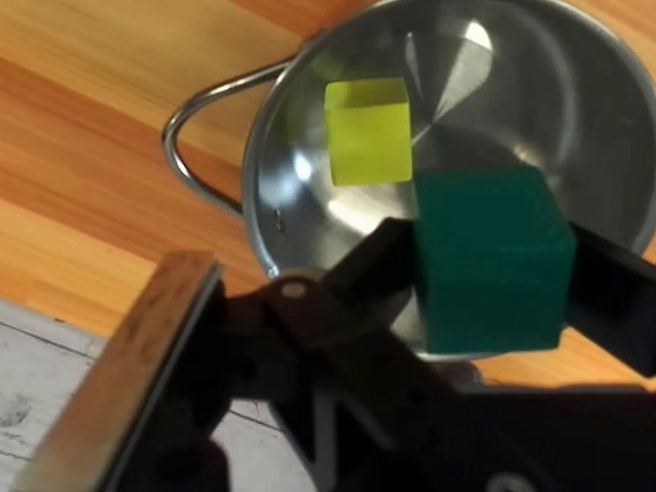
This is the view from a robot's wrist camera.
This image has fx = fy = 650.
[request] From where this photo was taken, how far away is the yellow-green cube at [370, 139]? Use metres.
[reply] ~0.220 metres
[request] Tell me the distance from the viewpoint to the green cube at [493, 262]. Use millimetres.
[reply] ~132 millimetres
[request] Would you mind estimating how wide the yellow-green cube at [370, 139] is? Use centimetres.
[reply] ~2.8 centimetres
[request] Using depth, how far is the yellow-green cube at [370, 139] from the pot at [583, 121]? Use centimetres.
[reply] ~7.3 centimetres
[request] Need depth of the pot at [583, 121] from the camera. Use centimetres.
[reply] ~22.3 centimetres
